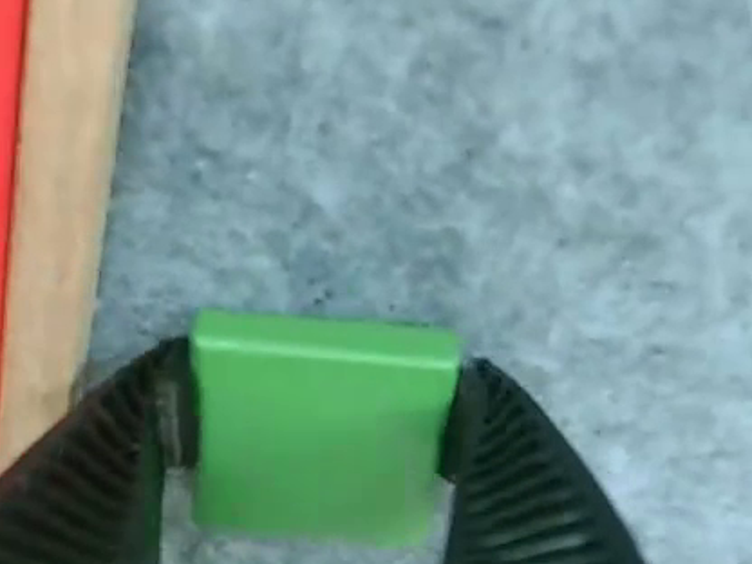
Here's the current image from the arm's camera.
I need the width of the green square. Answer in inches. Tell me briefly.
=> The green square: about 1.3 inches.
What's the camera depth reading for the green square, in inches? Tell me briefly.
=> Depth: 4.2 inches.
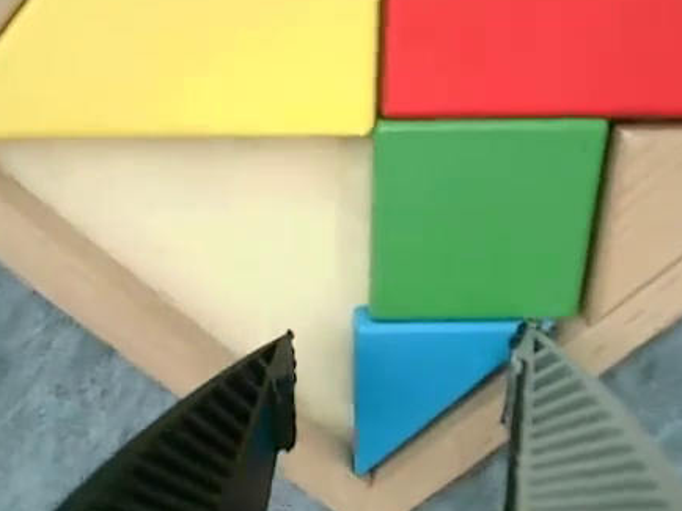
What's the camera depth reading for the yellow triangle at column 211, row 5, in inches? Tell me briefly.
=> Depth: 3.9 inches.
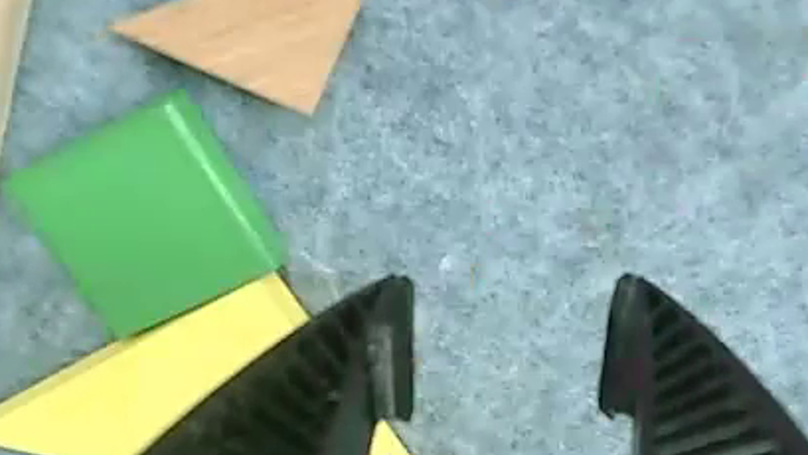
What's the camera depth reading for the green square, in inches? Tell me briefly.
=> Depth: 6.0 inches.
